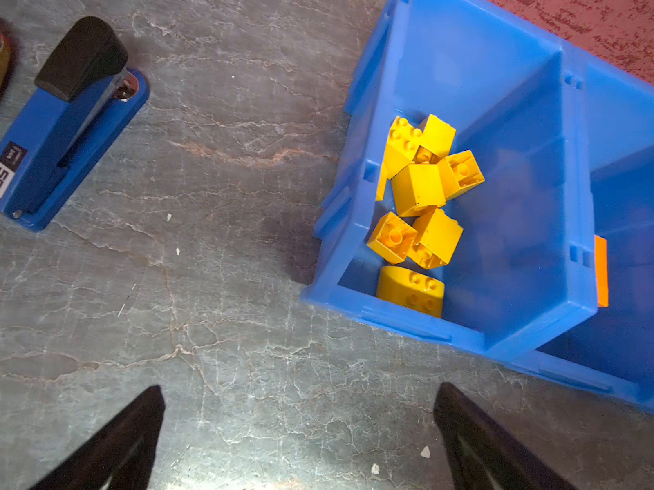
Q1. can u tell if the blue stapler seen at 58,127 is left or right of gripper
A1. Left.

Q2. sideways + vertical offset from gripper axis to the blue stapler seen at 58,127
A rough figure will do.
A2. 16cm left, 7cm up.

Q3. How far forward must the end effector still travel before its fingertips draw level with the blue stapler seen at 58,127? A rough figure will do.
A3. Approx. 15cm.

